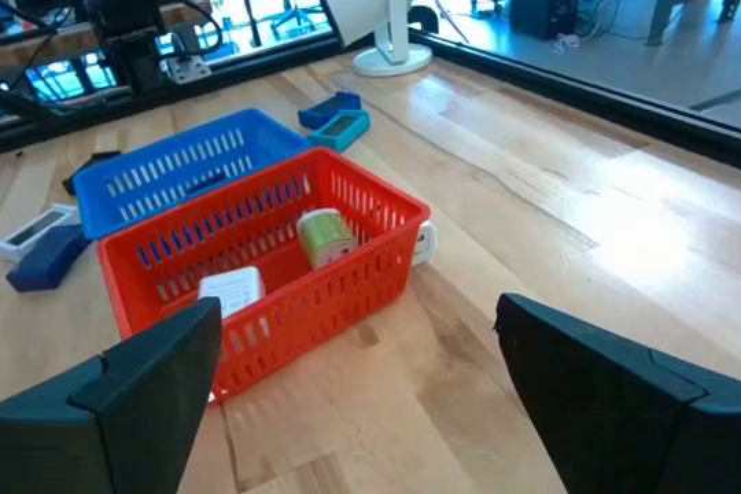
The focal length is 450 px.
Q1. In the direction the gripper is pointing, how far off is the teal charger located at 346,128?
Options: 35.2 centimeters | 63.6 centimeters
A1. 35.2 centimeters

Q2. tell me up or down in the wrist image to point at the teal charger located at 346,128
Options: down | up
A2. up

